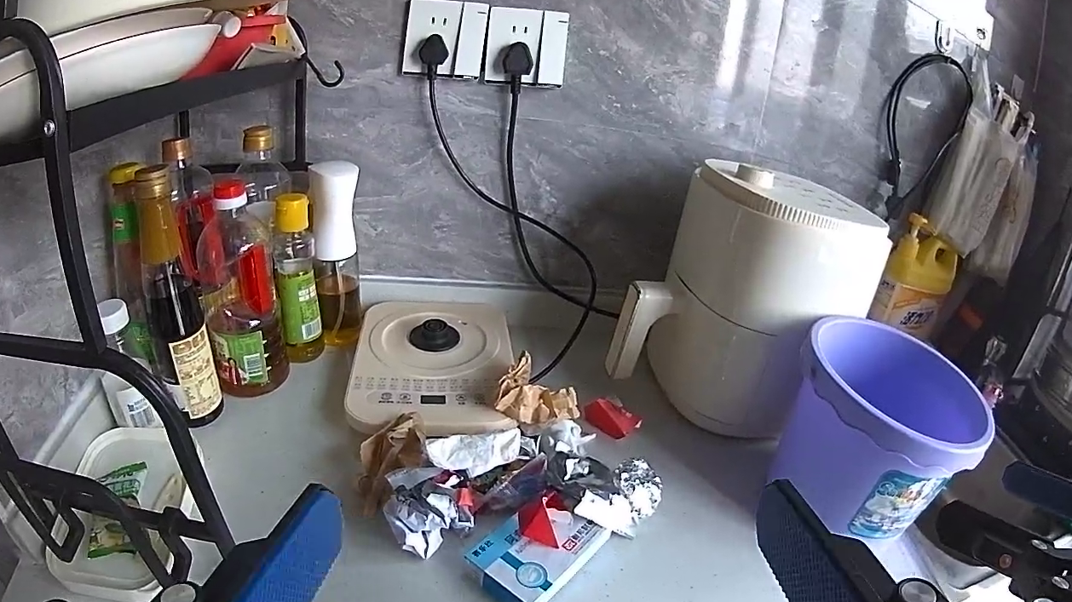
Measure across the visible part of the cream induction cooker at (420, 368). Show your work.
Real size ≈ 16.0 cm
Edge pixels: (353, 367), (507, 371)
Size in pixels = √((507 - 353)² + (371 - 367)²) = 154 px
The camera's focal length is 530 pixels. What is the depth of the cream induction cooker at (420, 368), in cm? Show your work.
Distance from the camera = focal length · real size / size in pixels = 530 · 16.0 / 154 = 55.1 cm
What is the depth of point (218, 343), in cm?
44.3
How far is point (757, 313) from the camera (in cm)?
45.2
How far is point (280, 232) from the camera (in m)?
0.47
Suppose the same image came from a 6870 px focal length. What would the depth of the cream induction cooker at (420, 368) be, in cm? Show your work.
Distance from the camera = focal length · real size / size in pixels = 6870 · 16.0 / 154 = 713.8 cm
